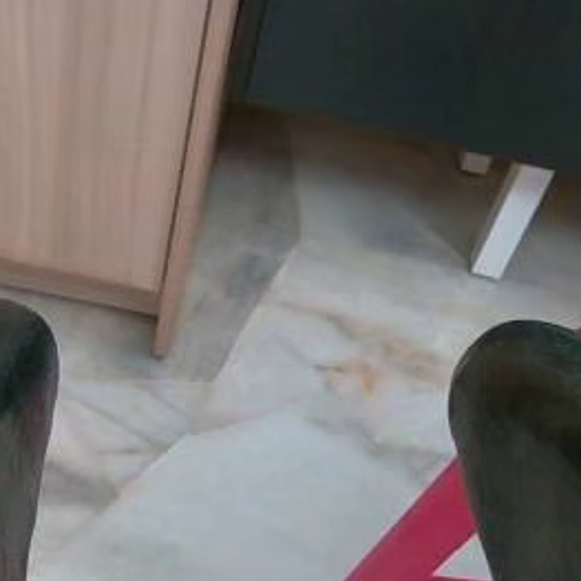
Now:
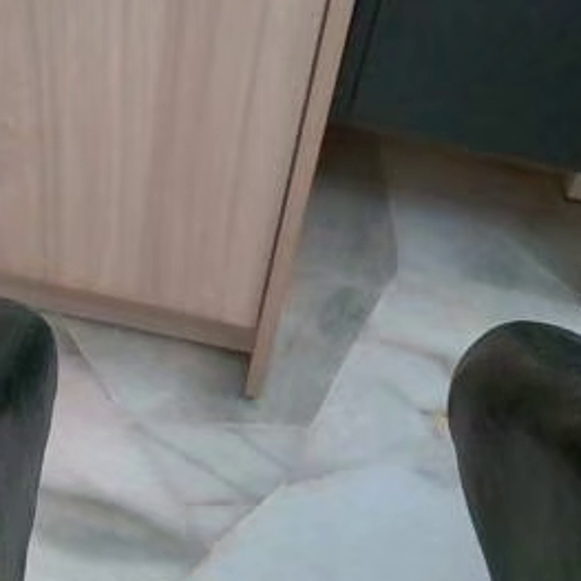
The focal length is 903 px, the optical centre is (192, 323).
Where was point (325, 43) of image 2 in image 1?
[212, 31]
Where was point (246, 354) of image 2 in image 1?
[153, 316]
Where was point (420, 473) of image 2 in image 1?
[314, 423]
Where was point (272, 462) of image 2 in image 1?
[178, 414]
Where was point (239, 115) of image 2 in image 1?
[137, 96]
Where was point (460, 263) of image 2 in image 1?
[358, 232]
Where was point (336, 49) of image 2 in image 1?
[222, 37]
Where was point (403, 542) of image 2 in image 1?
[295, 483]
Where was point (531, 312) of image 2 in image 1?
[420, 276]
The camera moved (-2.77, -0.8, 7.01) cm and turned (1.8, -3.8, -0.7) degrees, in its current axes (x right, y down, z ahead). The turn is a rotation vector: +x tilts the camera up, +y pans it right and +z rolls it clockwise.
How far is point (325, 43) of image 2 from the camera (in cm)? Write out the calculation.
In image 1: (212, 31)
Lens distortion: small
With the camera's turn undone = (212, 31) rotated by (-1.8, 3.8, 0.7) degrees = (275, 62)
Parallax in x = 275 - 325 = -50 px
Pixels from centre = 275 - 192 = 83 px
Depth = (focal length · move right - pixels from centre · move ahead) / parallax = (903 · (-2.77) - 83 · 7.01) / (-50) = (-2501.31 - 581.83) / (-50) = -3083.14 / (-50) = 61.7 cm
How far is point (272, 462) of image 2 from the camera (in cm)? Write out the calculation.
In image 1: (178, 414)
Lens distortion: small
With the camera's turn undone = (178, 414) rotated by (-1.8, 3.8, 0.7) degrees = (237, 443)
Parallax in x = 237 - 272 = -35 px
Pixels from centre = 237 - 192 = 45 px
Depth = (focal length · move right - pixels from centre · move ahead) / parallax = (903 · (-2.77) - 45 · 7.01) / (-35) = (-2501.31 - 315.45) / (-35) = -2816.76 / (-35) = 80.5 cm
